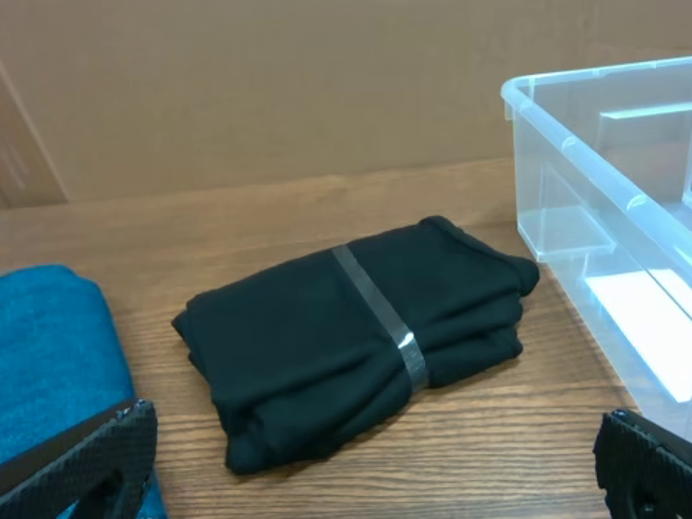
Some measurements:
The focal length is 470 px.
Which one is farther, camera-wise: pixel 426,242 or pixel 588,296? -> pixel 426,242
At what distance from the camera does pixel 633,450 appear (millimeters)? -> around 79 mm
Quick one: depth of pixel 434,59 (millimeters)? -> around 542 mm
